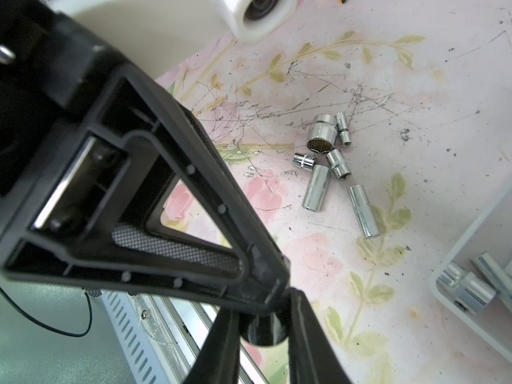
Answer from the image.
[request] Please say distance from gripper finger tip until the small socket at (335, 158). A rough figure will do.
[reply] 191 mm
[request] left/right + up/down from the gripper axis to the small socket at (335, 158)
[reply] right: 77 mm, then down: 21 mm
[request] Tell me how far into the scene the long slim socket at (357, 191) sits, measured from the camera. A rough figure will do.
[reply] 239 mm
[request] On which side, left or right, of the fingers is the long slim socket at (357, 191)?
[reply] right
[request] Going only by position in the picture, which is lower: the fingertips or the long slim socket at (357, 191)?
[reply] the fingertips
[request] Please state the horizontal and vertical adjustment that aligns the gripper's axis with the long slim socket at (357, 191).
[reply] right: 93 mm, then down: 40 mm
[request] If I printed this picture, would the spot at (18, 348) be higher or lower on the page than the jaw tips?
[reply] lower
